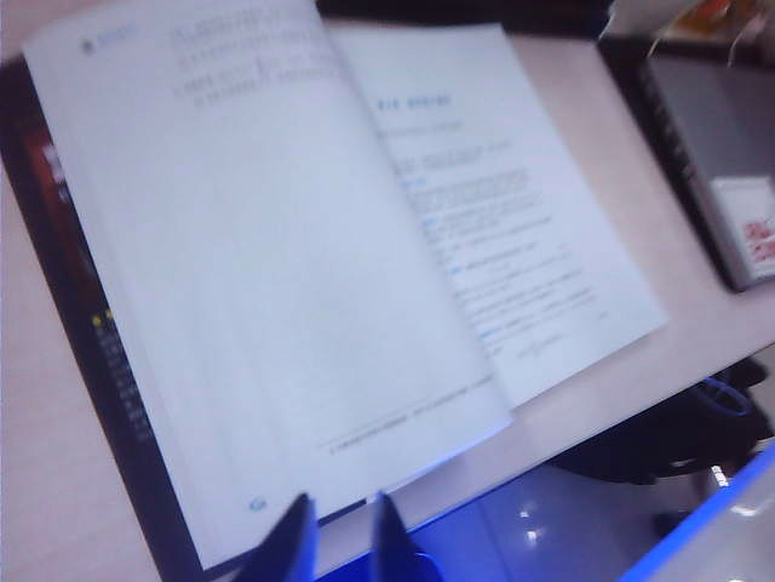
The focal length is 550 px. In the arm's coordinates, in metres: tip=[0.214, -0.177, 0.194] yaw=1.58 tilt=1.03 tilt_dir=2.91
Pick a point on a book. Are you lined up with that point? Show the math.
Book: pixel (303, 243)
Where the gripper would land, going straight down: (224, 546)
Gap right in the image ≈ 0.008 m
Gap up in the image ≈ 0.119 m
Image right, in the arm's axes = (cos(yaw), sin(yaw)) = (cos(1.58), sin(1.58)) = (-0.009, 1.000)
Image up, in the arm's axes = (-sin(yaw), cos(yaw)) = (-1.000, -0.009)
Move = gap right × image right + gap up × image up = 0.008 × (-0.009, 1.000) + 0.119 × (-1.000, -0.009) = (-0.119, 0.007) m
New position = tip + move = (0.214, -0.177) + (-0.119, 0.007) = (0.095, -0.170) m
Distance to move = √((-0.119)² + 0.007²) = 0.119 m
Lined up (within 0.02 m)? 0.119 ≥ 0.02, so no
